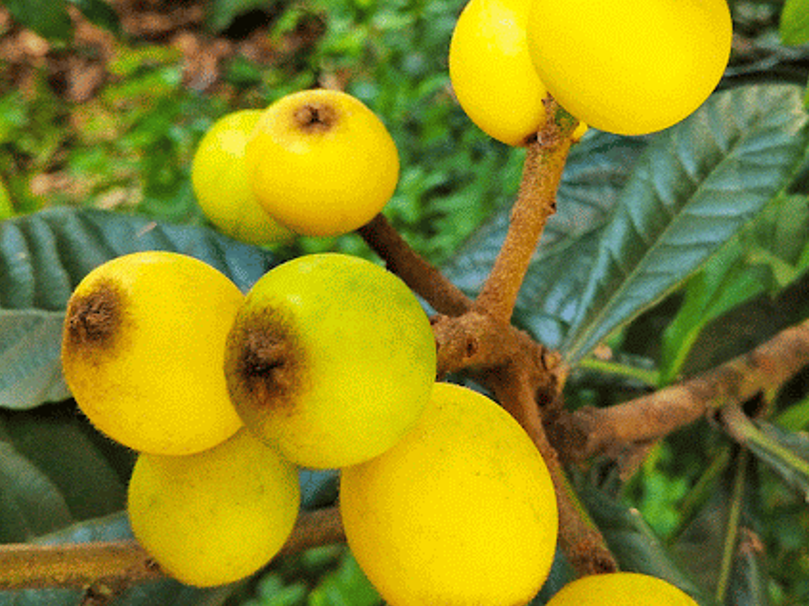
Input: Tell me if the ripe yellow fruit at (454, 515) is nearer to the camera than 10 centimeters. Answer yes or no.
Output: no
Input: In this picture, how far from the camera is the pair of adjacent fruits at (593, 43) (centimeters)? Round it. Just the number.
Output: 22
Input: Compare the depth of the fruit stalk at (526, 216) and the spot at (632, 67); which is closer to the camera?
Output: spot at (632, 67)
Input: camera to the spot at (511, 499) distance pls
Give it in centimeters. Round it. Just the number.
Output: 23
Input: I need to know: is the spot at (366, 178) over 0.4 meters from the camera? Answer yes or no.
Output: no
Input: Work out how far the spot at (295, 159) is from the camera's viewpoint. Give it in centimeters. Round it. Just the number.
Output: 26
